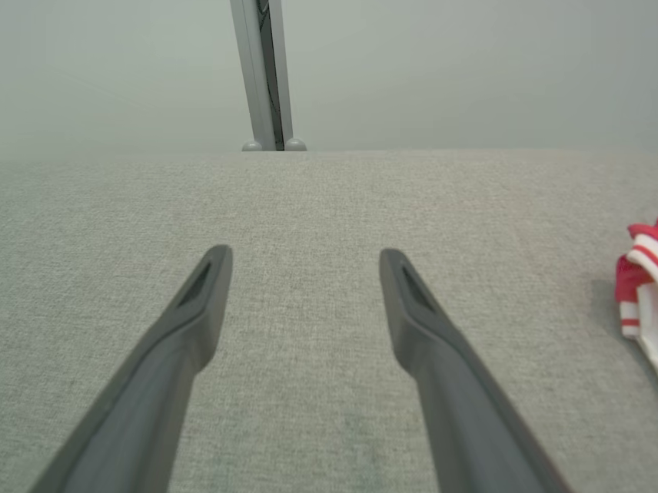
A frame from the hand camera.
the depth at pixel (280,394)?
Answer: 160 mm
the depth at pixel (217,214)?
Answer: 268 mm
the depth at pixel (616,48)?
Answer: 537 mm
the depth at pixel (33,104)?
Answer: 626 mm
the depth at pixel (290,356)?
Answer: 174 mm
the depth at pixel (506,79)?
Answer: 574 mm
